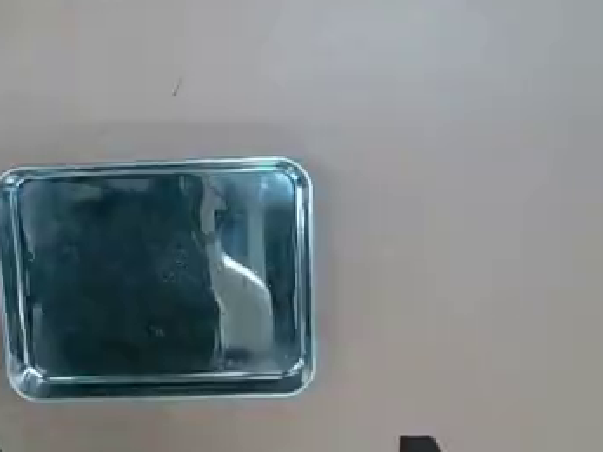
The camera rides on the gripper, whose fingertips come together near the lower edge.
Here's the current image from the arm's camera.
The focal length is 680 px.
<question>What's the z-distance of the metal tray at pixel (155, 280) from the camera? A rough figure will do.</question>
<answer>58 cm.</answer>
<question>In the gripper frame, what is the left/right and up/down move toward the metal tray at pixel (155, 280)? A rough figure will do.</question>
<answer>Left by 7 cm, down by 6 cm.</answer>
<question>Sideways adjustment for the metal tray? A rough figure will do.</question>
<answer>Left by 7 cm.</answer>
